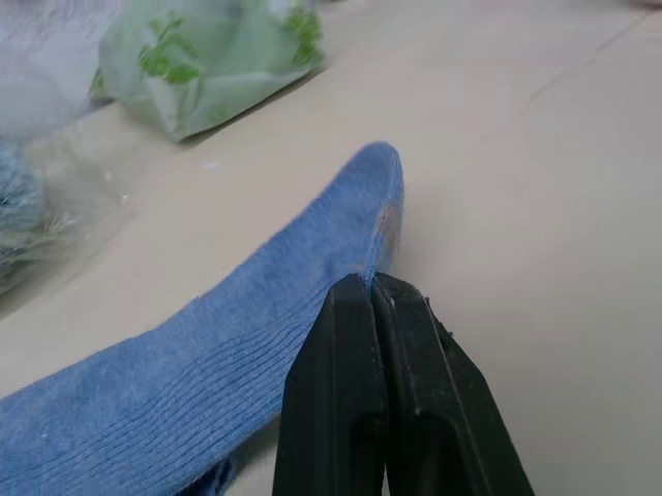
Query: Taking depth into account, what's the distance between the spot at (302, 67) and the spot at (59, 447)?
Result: Around 301 millimeters, point to point.
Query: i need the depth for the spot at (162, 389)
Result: I'd say 123 millimeters.
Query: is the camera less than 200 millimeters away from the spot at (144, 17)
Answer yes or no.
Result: No.
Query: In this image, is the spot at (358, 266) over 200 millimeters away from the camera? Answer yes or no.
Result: No.
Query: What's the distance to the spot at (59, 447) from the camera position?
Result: Roughly 123 millimeters from the viewpoint.
